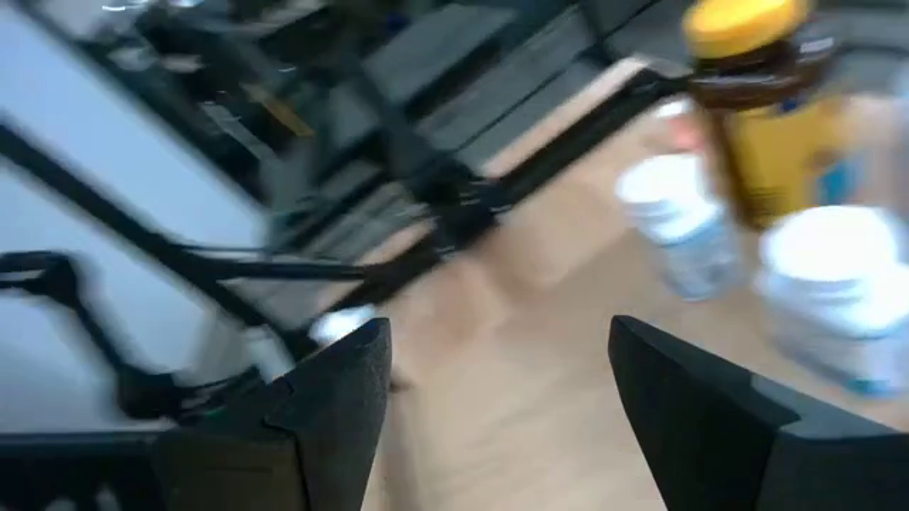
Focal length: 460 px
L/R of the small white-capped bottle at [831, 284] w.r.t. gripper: Right.
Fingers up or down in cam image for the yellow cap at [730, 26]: Up.
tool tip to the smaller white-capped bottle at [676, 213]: 0.173m.
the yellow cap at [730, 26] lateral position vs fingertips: 0.115m to the right.
